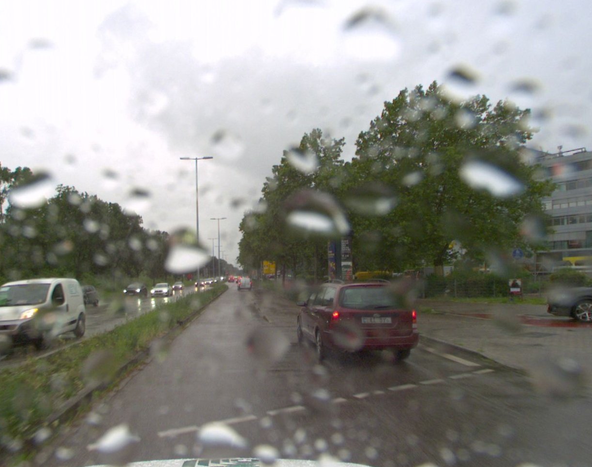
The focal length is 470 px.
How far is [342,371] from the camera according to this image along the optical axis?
7618 millimetres

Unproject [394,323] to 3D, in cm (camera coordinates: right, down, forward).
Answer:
(156, 148, 801)

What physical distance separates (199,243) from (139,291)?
62.8 ft

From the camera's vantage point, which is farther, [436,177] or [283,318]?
[436,177]

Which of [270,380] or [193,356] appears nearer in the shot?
[270,380]

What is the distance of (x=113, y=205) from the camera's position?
196 ft

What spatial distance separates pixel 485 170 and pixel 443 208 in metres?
3.82

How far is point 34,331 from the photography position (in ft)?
32.1

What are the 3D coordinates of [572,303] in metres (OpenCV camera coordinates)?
(8.43, 2.24, 16.30)

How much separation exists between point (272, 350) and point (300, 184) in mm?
27774

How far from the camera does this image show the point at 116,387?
239 inches

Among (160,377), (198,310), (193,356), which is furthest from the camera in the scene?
(198,310)

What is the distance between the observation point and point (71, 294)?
1192cm

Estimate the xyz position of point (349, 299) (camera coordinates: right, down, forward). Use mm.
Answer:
(824, 1095, 7968)

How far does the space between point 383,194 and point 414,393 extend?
1251 inches

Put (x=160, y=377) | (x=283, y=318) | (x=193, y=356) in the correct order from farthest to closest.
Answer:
(x=283, y=318) > (x=193, y=356) > (x=160, y=377)

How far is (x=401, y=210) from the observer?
3536 centimetres

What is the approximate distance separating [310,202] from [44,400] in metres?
31.2

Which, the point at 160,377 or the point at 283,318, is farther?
the point at 283,318

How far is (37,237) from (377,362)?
30924 mm

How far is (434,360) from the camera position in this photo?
792cm

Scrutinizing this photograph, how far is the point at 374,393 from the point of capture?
7717 millimetres

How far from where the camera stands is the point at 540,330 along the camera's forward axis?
13.6m
